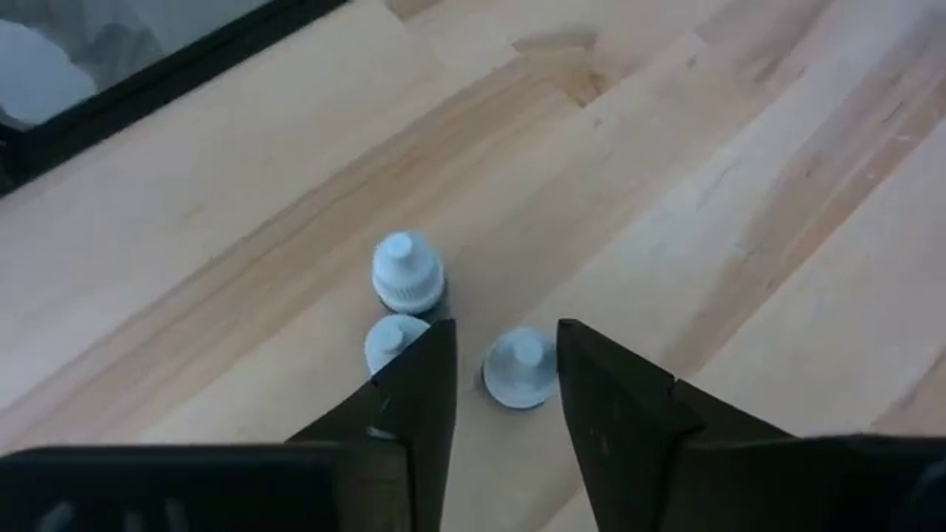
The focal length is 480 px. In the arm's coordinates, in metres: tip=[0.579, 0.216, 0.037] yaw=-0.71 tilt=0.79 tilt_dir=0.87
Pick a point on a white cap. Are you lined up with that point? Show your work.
White cap: at (521, 376)
Where the gripper would land if lowered vertically: (511, 361)
Offset right in the picture ≈ 0.003 m
Offset up in the picture ≈ -0.003 m
Picture right, in the arm's axes = (cos(yaw), sin(yaw)) = (cos(-0.71), sin(-0.71)) = (0.758, -0.652)
Picture up, in the arm's axes = (-sin(yaw), cos(yaw)) = (0.652, 0.758)
Move = offset right * picture right + offset up * picture up = 0.003 * (0.758, -0.652) + (-0.003) * (0.652, 0.758) = (0.000, -0.004) m
Goal = tip + move = (0.579, 0.216) + (0.000, -0.004) = (0.579, 0.212) m
Distance to move = sqrt(0.000^2 + (-0.004)^2) = 0.004 m
Lined up (within 0.02 m)? 0.004 < 0.02, so yes
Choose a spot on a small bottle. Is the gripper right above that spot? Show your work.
Small bottle: at (408, 278)
Where the gripper would land if lowered vertically: (511, 361)
Offset right in the picture ≈ -0.024 m
Offset up in the picture ≈ 0.014 m
Picture right, in the arm's axes = (cos(yaw), sin(yaw)) = (cos(-0.71), sin(-0.71)) = (0.758, -0.652)
Picture up, in the arm's axes = (-sin(yaw), cos(yaw)) = (0.652, 0.758)
Move = offset right * picture right + offset up * picture up = -0.024 * (0.758, -0.652) + 0.014 * (0.652, 0.758) = (-0.009, 0.026) m
Goal = tip + move = (0.579, 0.216) + (-0.009, 0.026) = (0.570, 0.242) m
Distance to move = sqrt((-0.009)^2 + 0.026^2) = 0.028 m
Lined up (within 0.02 m)? 0.028 >= 0.02, so no
